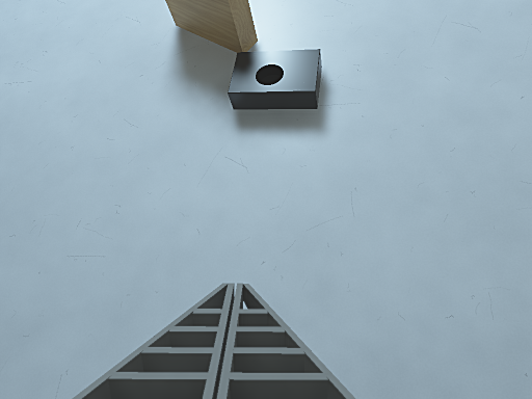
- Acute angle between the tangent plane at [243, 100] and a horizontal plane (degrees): 90
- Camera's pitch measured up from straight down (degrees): 31
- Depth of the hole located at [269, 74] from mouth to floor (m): 0.010
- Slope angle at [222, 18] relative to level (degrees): 90
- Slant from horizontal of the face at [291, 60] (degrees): 0
